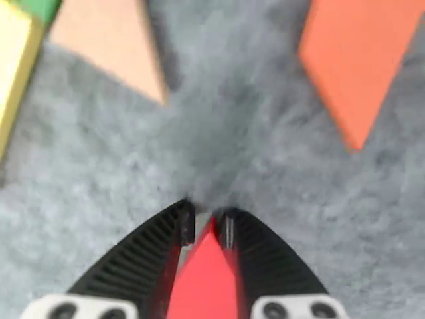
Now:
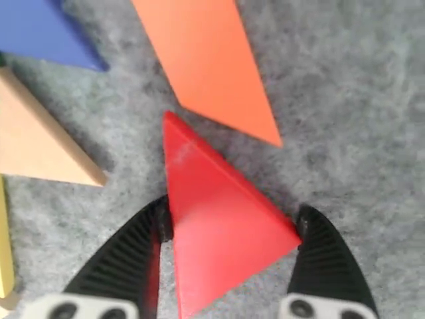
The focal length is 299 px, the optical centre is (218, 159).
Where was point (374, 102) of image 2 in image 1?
out of view
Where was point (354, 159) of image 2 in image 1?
[408, 179]
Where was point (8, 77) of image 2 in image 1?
out of view
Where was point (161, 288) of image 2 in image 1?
hidden
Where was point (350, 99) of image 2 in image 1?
out of view
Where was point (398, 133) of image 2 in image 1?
out of view
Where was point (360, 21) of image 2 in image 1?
out of view
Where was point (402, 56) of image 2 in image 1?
out of view
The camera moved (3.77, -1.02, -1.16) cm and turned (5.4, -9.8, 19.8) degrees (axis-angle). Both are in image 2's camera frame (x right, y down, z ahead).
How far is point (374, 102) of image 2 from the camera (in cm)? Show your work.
Match in image 1: out of view, so can't triangulate
Depth ≈ 9.9 cm
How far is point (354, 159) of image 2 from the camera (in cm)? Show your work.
Match in image 1: (408, 179)
Lens distortion: small
Corrected for the turn = (408, 179) rotated by (-5.4, 9.8, -19.8) degrees = (488, 127)
Disparity in x = 488 − 354 = 134 px
Pixels from centre = 488 − 218 = 270 px
Depth = (focal length × move right − pixels from centre × move ahead) ÷ disparity = (299 × 3.77 − 270 × (-1.16)) ÷ 134 = (1127.23 − (-313.2)) ÷ 134 = 1440.43 ÷ 134 = 10.7 cm
